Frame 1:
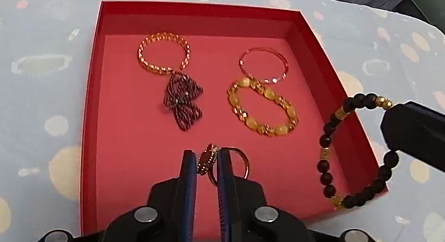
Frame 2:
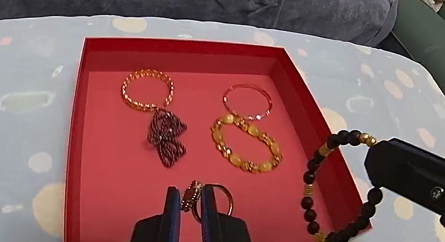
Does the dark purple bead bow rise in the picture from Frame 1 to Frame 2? no
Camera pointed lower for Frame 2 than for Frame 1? no
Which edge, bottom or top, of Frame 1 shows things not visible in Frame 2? bottom
